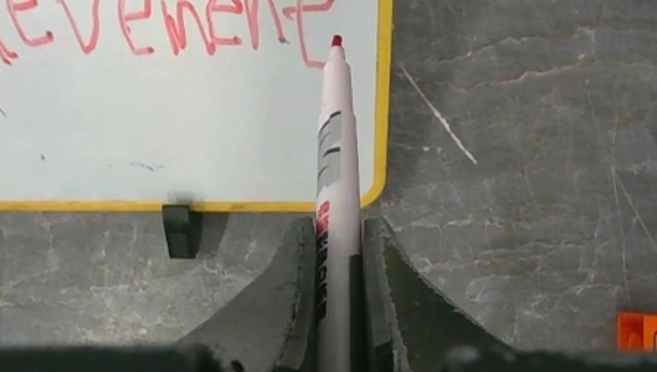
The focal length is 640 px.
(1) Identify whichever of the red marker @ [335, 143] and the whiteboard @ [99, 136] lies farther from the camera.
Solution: the whiteboard
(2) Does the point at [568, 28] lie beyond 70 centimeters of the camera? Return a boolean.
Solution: false
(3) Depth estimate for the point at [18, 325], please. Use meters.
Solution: 0.336 meters
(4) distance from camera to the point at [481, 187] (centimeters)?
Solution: 33.9 centimeters
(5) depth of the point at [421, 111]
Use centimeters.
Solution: 34.7 centimeters
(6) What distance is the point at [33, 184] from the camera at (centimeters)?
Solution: 31.4 centimeters
